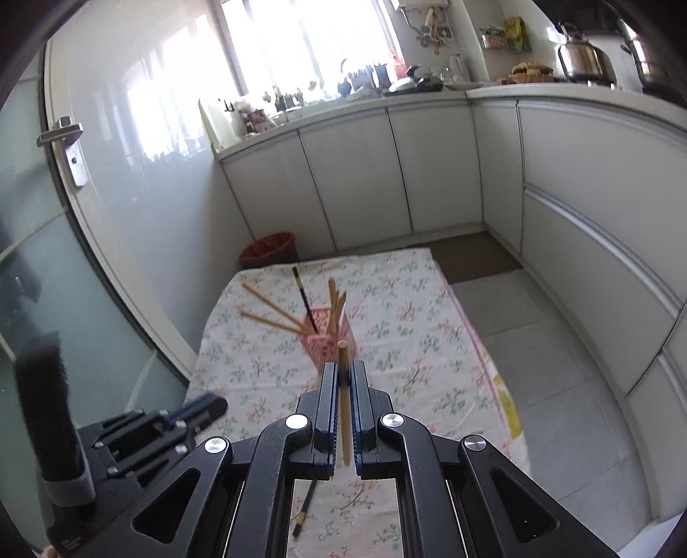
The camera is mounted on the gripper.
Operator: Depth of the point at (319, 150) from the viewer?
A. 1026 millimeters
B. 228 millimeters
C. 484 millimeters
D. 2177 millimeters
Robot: A. 1026 millimeters
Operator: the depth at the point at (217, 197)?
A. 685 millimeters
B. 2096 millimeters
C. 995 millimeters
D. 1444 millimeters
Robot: C. 995 millimeters
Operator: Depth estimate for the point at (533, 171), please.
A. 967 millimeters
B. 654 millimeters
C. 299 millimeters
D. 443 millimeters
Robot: B. 654 millimeters
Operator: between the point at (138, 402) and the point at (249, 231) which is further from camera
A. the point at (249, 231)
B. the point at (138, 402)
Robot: A. the point at (249, 231)
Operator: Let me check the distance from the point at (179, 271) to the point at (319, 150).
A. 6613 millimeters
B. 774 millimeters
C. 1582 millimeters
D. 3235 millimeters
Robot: B. 774 millimeters
